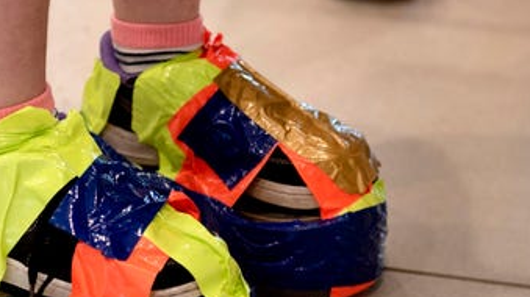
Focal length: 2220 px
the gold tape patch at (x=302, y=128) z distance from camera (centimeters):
150.1
